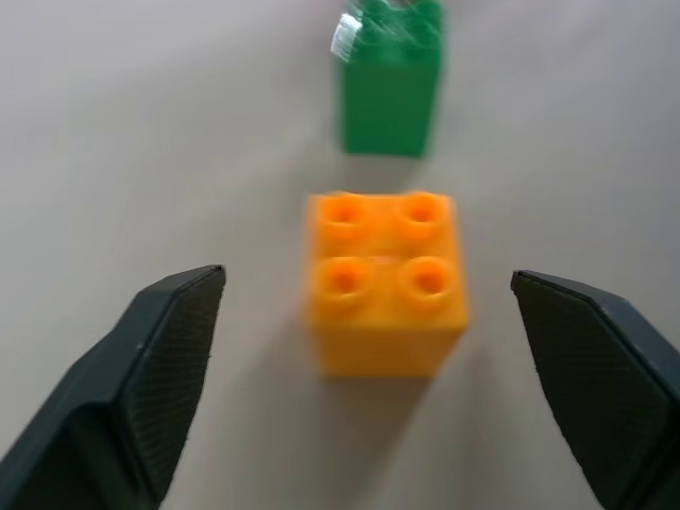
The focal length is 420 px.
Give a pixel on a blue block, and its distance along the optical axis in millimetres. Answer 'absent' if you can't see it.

absent

depth of the point at 372,215
Use millimetres.

Approx. 102 mm

Give a pixel on the small orange-yellow plastic studded block, and its distance along the optical axis in millimetres. Answer 'absent' if you can't see it.

385,283, 94 mm

The point at 353,356 from the can @ 504,210, distance (millimetres)? Answer 'absent' if you can't see it.

absent

Depth of the point at 400,224 from the viewer (millimetres)?

Approx. 100 mm

Where in the image do you see a green studded plastic block, and how far from the camera (in millimetres)? Answer 'absent' if you can't see it.

390,85, 136 mm

